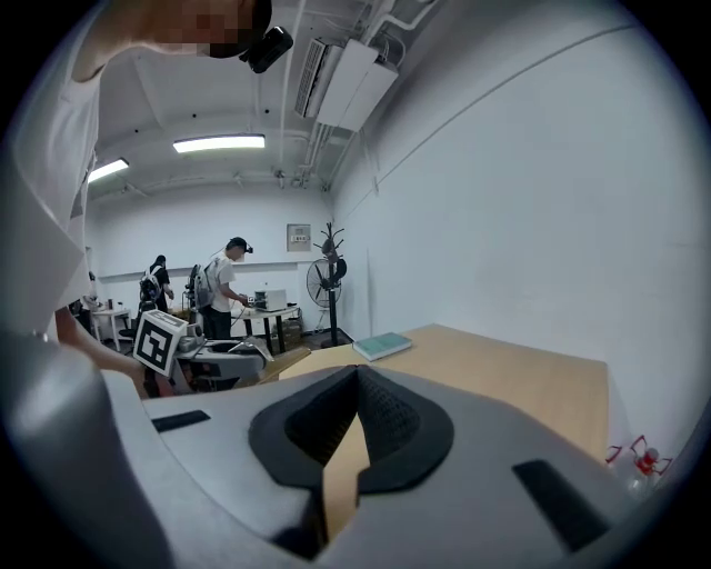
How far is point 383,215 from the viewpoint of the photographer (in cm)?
168.4

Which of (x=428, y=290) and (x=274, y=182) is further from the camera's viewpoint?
(x=274, y=182)

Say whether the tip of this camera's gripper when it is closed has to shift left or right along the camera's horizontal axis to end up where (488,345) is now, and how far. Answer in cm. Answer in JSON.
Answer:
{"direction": "right", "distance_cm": 66.5}

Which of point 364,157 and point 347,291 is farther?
point 347,291

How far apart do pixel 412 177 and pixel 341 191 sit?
194.8 cm

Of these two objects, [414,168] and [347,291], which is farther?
[347,291]

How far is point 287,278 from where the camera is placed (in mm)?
3202

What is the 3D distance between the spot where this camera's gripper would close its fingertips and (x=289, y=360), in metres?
0.20

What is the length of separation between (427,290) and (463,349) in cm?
58.5

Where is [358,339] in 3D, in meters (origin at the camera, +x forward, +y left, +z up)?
(2.555, -0.032, -0.899)

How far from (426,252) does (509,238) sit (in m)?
0.60

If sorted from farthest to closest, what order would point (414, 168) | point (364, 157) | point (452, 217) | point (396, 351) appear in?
point (364, 157), point (414, 168), point (452, 217), point (396, 351)

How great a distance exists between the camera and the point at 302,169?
8.807ft

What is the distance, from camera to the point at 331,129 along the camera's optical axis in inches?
72.58

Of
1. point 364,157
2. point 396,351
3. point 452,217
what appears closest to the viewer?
point 396,351

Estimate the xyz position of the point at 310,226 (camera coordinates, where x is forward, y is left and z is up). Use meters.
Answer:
(3.304, 0.942, 1.156)

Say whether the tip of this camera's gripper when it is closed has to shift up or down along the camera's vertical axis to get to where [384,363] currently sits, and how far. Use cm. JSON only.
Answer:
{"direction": "down", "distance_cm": 28.6}

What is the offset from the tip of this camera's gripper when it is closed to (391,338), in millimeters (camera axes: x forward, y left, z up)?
(743, -193, -243)

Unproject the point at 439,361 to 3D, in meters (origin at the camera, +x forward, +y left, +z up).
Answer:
(0.618, -0.344, -0.330)

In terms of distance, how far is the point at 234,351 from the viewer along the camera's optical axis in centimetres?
20.3

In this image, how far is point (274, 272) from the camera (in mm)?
3112

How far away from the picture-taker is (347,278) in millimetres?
2830

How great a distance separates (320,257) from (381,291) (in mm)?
1973

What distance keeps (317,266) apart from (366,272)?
103.5 centimetres

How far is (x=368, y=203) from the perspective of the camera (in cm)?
198.1

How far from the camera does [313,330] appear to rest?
3.40 m

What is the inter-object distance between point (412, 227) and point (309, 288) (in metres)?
2.11
